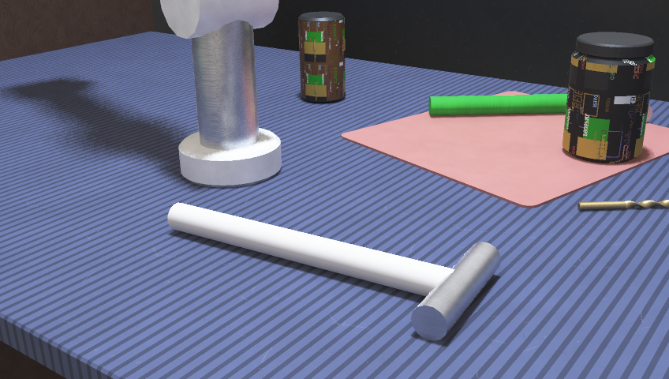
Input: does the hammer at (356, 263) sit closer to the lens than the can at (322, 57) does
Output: yes
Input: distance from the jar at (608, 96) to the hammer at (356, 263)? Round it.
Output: 38 centimeters
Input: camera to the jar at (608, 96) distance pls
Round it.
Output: 78 centimeters
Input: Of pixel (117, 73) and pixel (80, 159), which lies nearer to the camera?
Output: pixel (80, 159)
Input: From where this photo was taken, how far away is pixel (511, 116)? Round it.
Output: 98 centimeters
